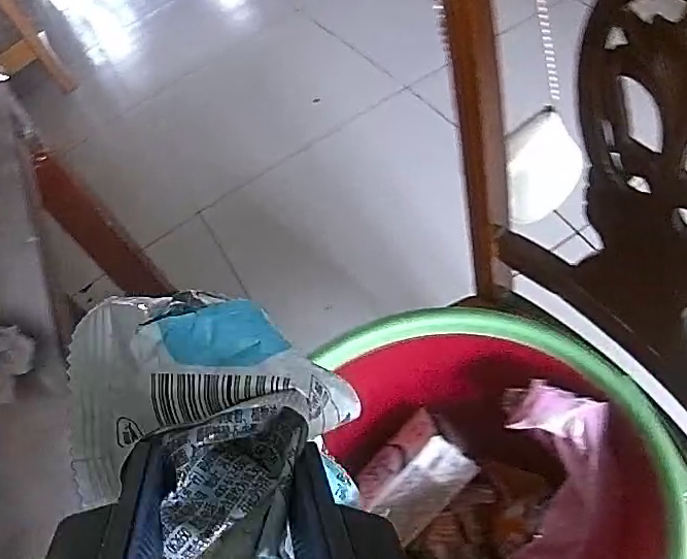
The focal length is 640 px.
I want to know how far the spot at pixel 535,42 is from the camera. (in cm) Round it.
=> 149 cm
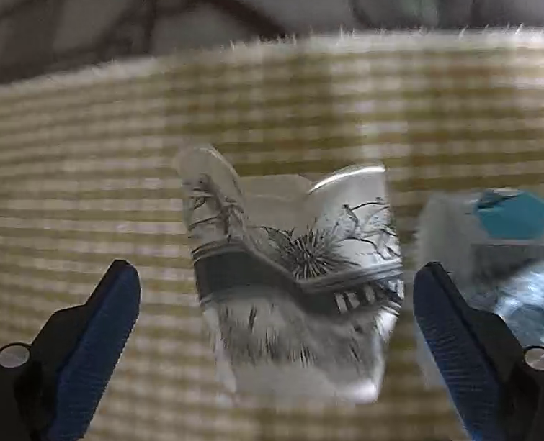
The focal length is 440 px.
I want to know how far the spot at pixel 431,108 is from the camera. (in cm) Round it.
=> 17 cm
